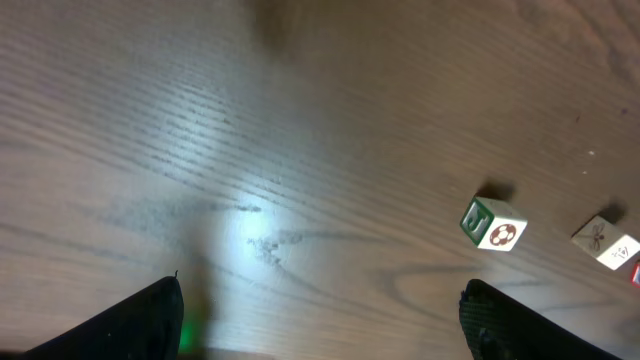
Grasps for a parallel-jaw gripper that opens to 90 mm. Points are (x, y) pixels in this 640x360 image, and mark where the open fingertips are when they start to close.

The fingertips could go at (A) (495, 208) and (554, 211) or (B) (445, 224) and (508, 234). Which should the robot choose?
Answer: B

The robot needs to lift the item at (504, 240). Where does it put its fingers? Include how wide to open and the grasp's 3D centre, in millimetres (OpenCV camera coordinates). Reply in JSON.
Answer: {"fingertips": [[439, 225], [531, 199]], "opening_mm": 78, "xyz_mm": [131, 25, 259]}

